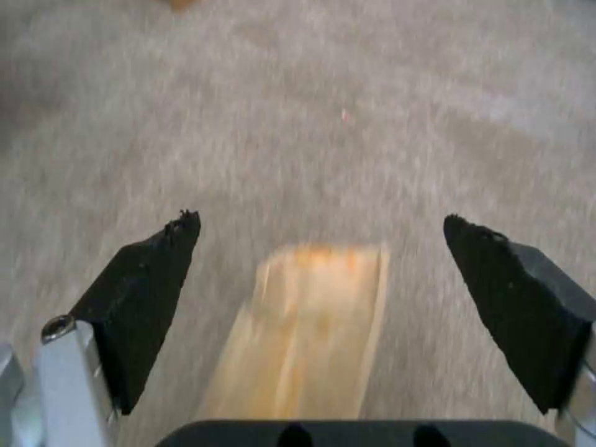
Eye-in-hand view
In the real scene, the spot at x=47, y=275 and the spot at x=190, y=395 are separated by 13.9 cm, point to point.
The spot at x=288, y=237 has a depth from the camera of 26.8 cm.
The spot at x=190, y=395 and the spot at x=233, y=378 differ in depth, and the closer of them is the spot at x=233, y=378.
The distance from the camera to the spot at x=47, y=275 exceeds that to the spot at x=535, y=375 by 15.2 cm.
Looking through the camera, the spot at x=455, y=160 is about 33.8 cm away.
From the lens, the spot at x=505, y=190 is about 32.1 cm away.
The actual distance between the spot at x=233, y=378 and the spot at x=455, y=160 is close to 30.6 cm.
